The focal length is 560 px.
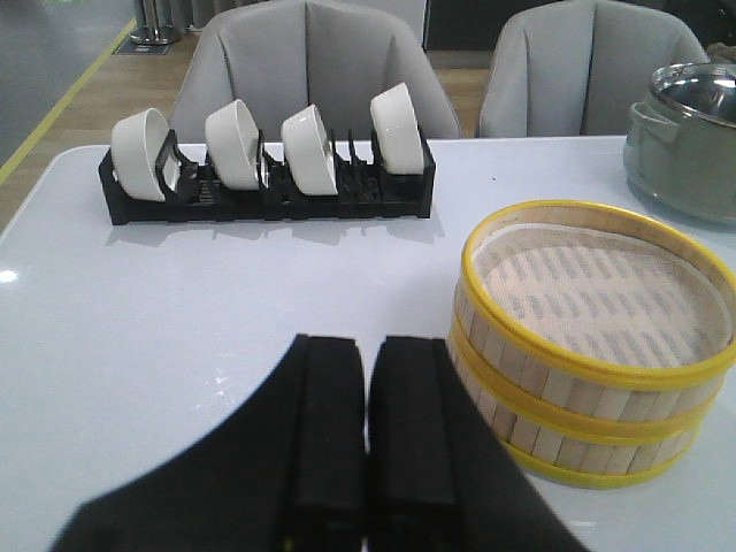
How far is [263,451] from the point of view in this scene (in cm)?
7.6

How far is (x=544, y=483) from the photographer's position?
17.63 inches

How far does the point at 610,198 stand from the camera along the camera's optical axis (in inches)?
31.47

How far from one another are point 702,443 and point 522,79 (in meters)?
0.73

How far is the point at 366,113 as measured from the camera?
100.5cm

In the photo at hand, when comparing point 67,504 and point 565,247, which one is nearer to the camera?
point 67,504

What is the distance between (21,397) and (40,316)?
0.10 meters

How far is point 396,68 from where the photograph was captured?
97.0 centimetres

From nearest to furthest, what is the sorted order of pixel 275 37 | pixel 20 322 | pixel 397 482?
pixel 397 482 → pixel 20 322 → pixel 275 37

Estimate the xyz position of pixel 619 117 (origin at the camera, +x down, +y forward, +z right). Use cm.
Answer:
(-25.3, 108.5, 47.8)

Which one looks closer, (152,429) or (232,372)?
(152,429)

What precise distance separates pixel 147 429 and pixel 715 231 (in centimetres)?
71.2

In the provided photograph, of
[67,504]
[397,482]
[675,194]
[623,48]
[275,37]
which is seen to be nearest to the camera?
[397,482]

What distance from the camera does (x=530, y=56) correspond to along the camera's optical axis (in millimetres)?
1042

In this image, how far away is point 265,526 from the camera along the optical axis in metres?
0.06

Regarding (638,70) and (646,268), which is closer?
(646,268)

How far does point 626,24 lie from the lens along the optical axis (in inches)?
41.43

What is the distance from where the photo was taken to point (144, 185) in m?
0.68

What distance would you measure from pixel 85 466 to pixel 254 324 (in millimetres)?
192

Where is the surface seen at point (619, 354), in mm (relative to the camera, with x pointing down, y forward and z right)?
(78, 426, 188)

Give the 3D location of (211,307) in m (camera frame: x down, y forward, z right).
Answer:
(0.060, 0.593, -0.166)

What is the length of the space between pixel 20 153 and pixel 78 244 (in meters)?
2.21

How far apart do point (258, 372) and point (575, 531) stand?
29.3cm
